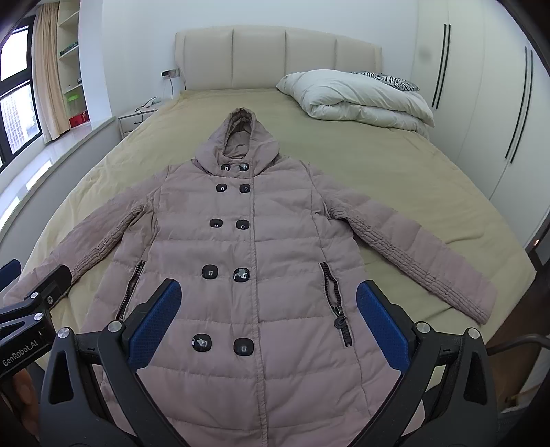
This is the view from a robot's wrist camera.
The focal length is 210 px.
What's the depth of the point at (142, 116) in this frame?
154.4 cm
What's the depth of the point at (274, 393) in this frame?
21.7 cm
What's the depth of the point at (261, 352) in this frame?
26.0 cm
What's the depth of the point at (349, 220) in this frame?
44.7 cm
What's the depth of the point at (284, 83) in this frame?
154.3 cm
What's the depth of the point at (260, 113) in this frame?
112.7 cm
